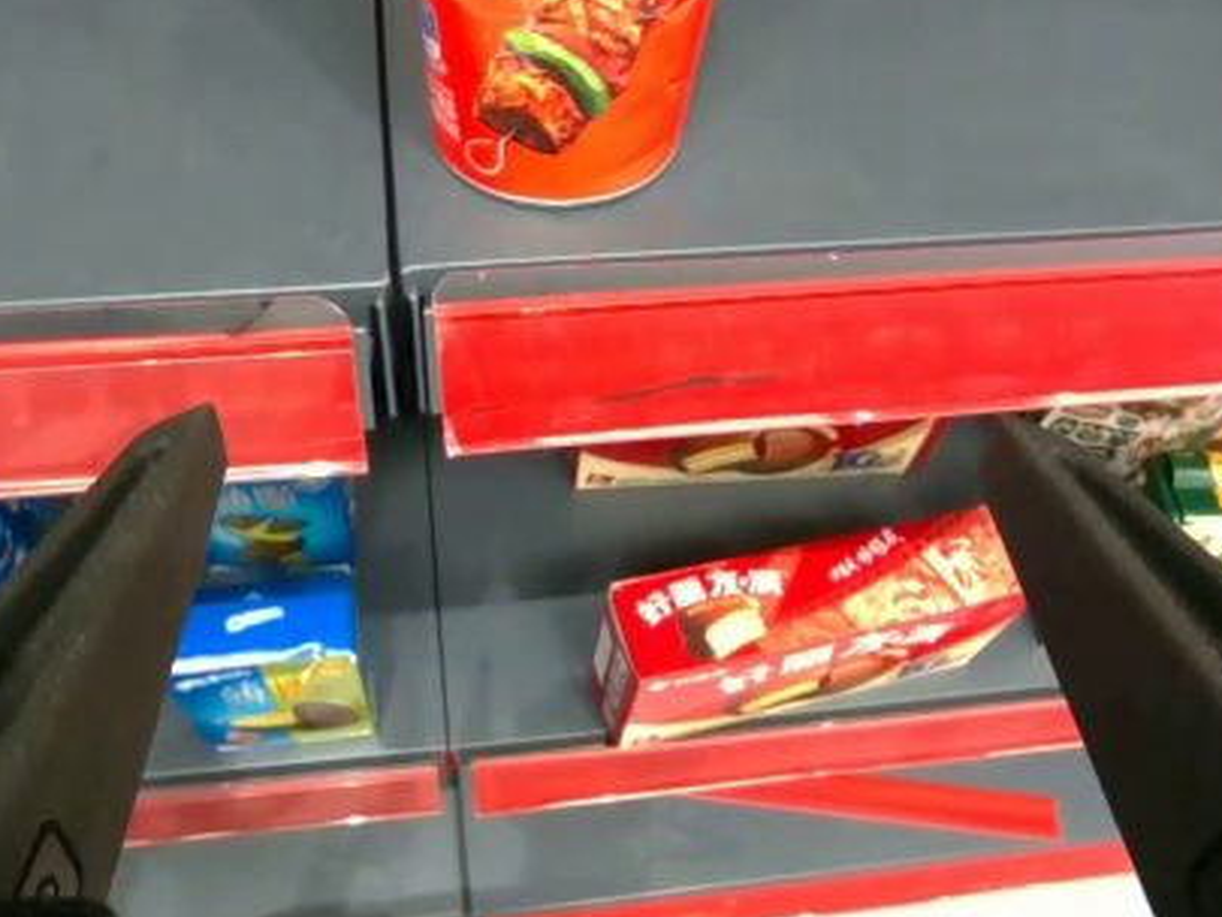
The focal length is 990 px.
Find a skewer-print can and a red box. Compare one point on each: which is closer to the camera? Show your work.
Skewer-print can: pixel (565, 10), depth: about 21.1 cm
Red box: pixel (767, 628), depth: about 51.6 cm
Compare the depths: 21.1 < 51.6
Closer: skewer-print can
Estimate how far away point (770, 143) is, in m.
0.269
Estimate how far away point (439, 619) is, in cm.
62.4
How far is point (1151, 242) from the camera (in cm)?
25.6
